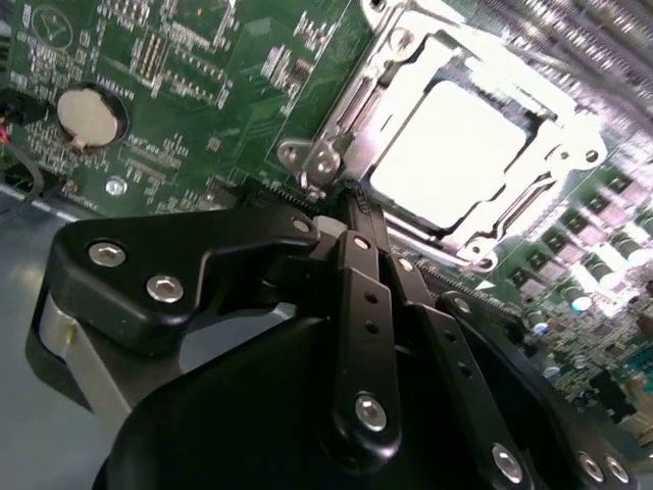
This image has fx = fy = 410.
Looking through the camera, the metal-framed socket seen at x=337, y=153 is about 14.2 cm away.
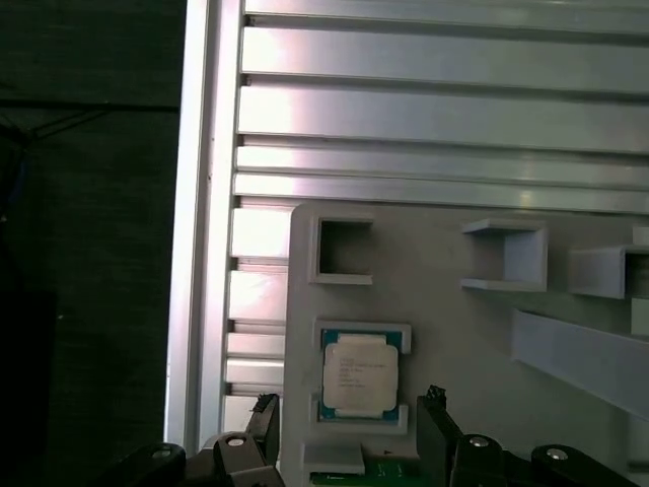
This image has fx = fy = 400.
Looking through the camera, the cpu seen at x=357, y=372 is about 23.4 cm away.
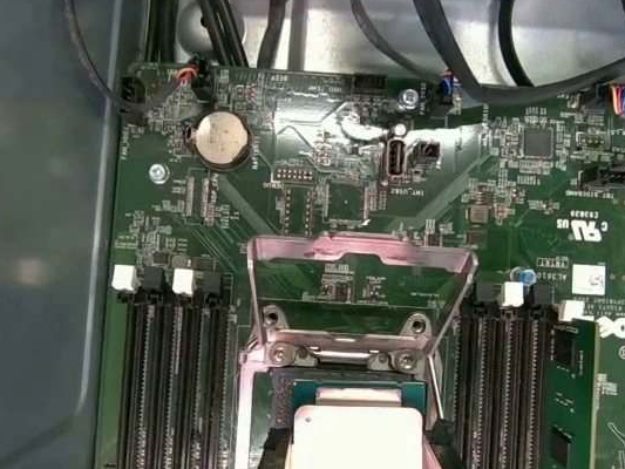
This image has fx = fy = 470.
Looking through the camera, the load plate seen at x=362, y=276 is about 17.8 cm away.
